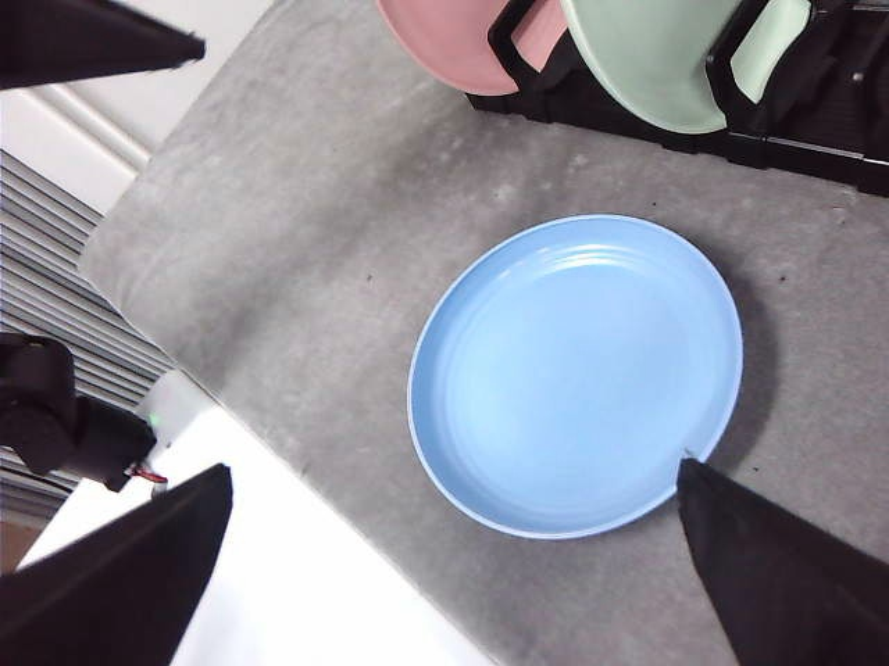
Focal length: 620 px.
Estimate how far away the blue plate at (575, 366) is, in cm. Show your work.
Physical size ≈ 19.6 cm
Opposite edges: (451, 500), (699, 252)
Size in the image = √((699 − 451)² + (500 − 252)²) = 351 px
Depth = focal length × physical size ÷ size in the image = 620 × 19.6 ÷ 351 = 34.6 cm
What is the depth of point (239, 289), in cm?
59.5
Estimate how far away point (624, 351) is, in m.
0.361
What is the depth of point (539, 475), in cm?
35.1
